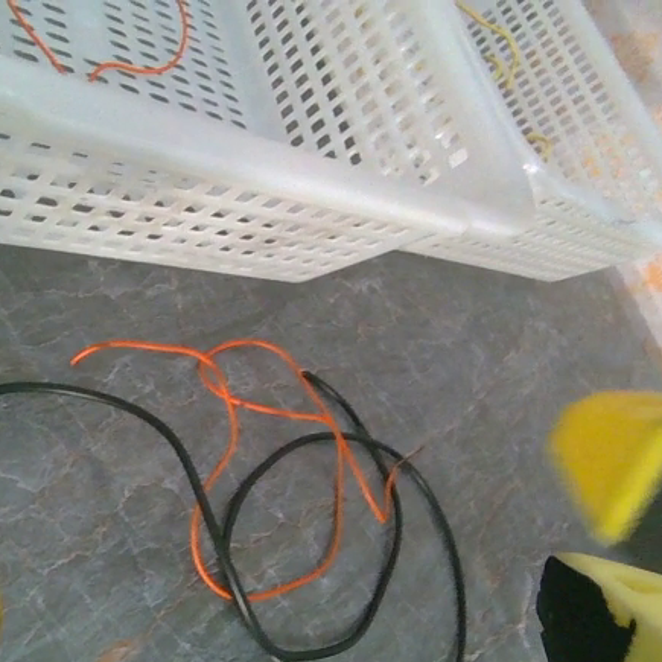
Prompt: How much more forward travel do the fingers need to be level with the white perforated plastic basket at (x=314, y=181)?
a) 954 millimetres
b) 91 millimetres
c) 436 millimetres
d) 199 millimetres
Response: b

Prompt: how much left or right till im lined up with the white perforated plastic basket at (x=314, y=181)
Report lengths in mm. Roughly is fine.
Response: right by 12 millimetres

